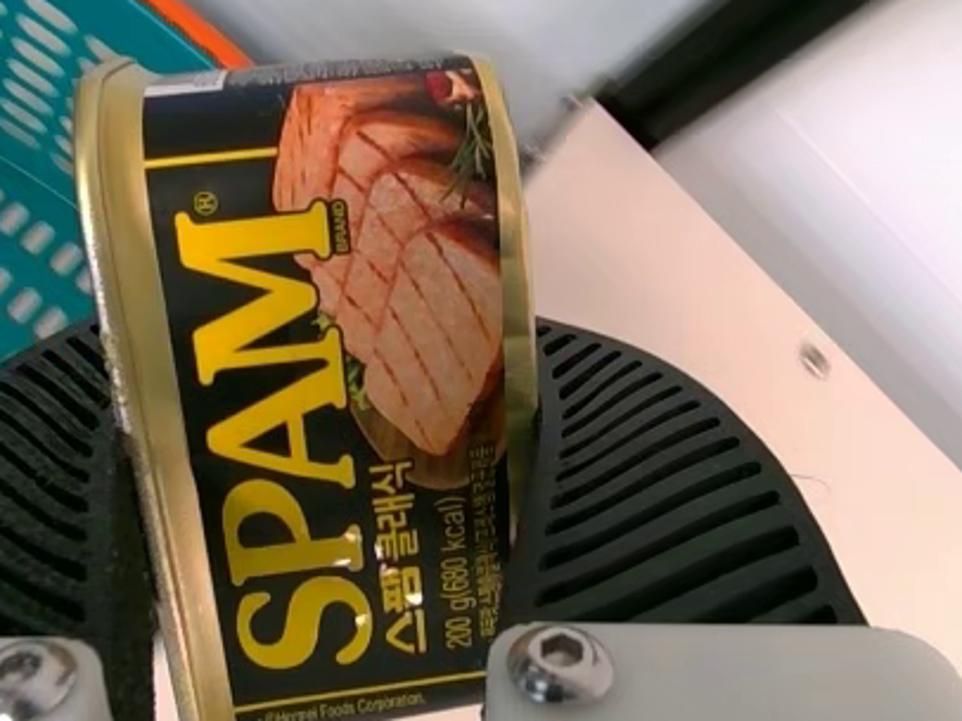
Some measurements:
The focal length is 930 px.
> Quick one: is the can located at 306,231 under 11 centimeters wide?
yes
